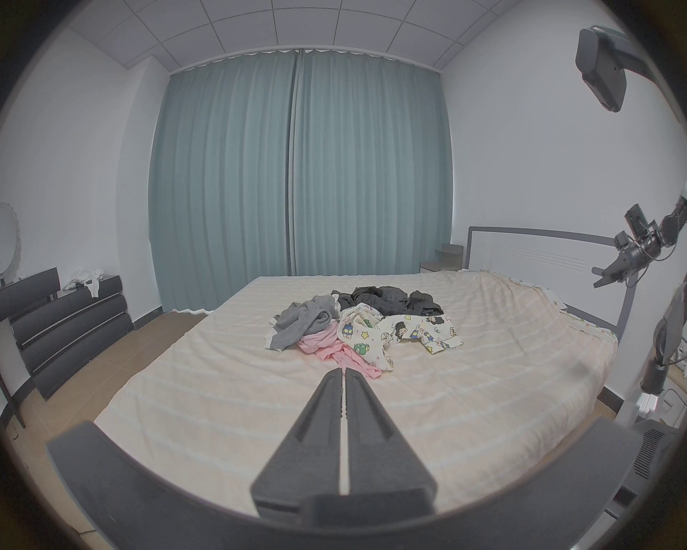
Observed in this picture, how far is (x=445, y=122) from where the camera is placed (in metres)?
1.57

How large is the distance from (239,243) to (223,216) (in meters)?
0.31

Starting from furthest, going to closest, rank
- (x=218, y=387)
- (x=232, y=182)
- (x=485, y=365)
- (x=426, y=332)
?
(x=232, y=182) > (x=426, y=332) > (x=485, y=365) > (x=218, y=387)

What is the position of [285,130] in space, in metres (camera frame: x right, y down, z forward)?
(-0.520, -1.327, 1.399)

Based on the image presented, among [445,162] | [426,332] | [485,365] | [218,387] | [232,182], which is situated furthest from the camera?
[445,162]

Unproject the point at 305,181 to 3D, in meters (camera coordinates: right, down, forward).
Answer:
(-0.331, -0.845, 1.543)

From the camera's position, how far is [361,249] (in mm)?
1760

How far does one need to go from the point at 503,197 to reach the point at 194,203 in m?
2.76

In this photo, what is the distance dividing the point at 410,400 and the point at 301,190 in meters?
1.68

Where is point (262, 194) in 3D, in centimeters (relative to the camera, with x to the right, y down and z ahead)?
(-71.9, -72.1, 151.4)

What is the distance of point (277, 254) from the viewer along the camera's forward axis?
1648 millimetres

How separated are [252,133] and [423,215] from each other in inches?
74.81

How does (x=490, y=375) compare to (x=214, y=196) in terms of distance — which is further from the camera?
(x=214, y=196)

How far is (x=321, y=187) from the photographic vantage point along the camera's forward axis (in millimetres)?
1577

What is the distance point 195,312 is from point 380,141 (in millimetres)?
2596

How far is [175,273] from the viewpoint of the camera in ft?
5.03

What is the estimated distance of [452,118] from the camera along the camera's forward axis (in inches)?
58.95

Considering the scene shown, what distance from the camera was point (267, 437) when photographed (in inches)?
10.34

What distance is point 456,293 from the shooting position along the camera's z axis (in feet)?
3.39

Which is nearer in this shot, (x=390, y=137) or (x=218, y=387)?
(x=218, y=387)

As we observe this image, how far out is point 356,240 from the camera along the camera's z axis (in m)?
1.73

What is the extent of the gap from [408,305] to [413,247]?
125.9 cm

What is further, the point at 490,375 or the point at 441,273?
the point at 441,273
